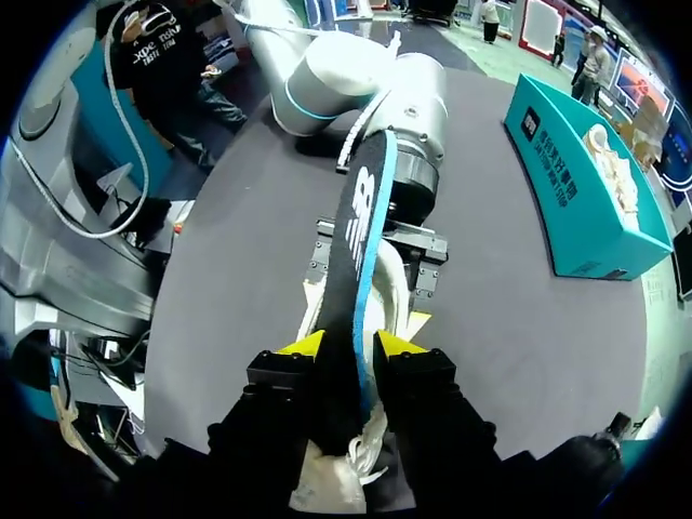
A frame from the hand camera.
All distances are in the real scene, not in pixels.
pixel (449, 304) to pixel (197, 317) straight line: 13.0 in
distance between pixel (205, 320) and pixel (482, 116): 25.6 in
pixel (449, 304) camera depth: 9.3 in
pixel (197, 317) camera depth: 10.3 in
camera distance pixel (244, 296) minus pixel (486, 415): 3.8 in
